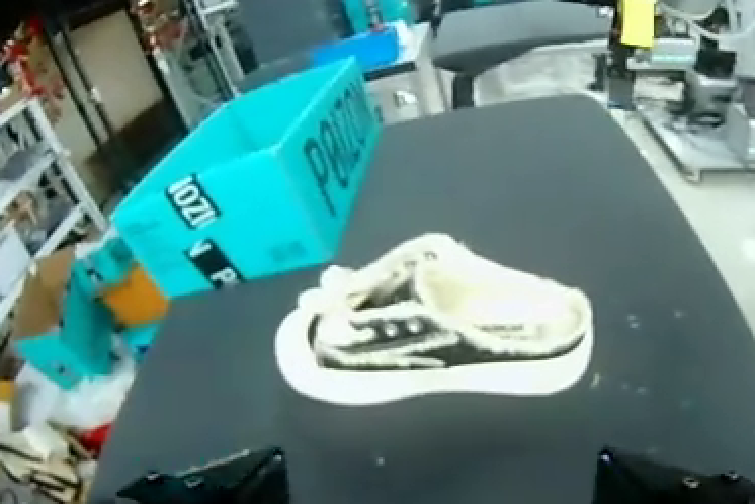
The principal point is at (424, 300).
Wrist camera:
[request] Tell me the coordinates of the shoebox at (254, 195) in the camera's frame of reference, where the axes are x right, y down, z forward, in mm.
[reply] -201, -122, 422
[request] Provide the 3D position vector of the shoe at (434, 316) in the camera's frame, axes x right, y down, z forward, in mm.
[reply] -3, 6, 269
